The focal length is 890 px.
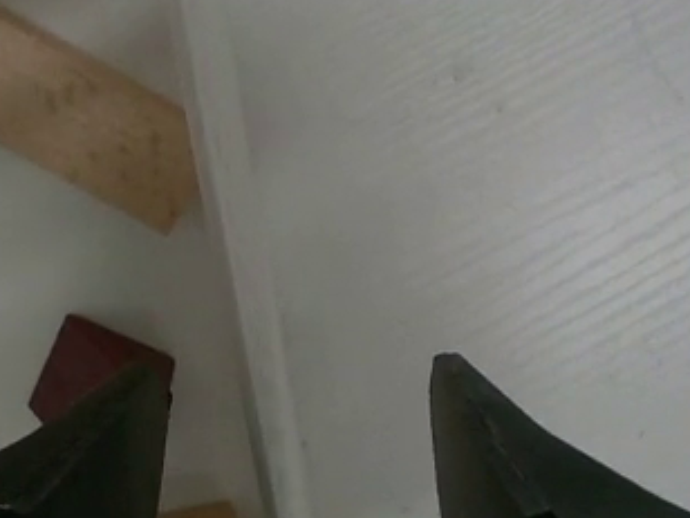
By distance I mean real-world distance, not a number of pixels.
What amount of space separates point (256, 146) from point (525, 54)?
0.07 meters

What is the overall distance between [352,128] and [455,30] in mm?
33

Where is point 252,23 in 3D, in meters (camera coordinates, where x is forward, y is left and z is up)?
(0.204, 0.022, 0.054)

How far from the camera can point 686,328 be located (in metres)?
0.24

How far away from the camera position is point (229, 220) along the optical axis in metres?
0.21

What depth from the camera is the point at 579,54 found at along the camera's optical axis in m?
0.21

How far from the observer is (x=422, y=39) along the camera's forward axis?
0.684ft

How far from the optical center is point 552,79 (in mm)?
214

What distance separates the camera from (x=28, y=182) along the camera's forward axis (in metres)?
0.21

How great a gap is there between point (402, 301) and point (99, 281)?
0.253 feet

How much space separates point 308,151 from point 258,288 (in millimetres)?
37

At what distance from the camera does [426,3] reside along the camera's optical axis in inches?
8.11

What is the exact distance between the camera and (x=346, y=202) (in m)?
0.22

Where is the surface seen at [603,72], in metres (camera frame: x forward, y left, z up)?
(0.215, -0.063, 0.045)

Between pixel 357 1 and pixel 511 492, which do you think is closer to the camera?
pixel 511 492

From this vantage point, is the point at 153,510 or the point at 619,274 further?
the point at 619,274

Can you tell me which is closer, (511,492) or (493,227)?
(511,492)
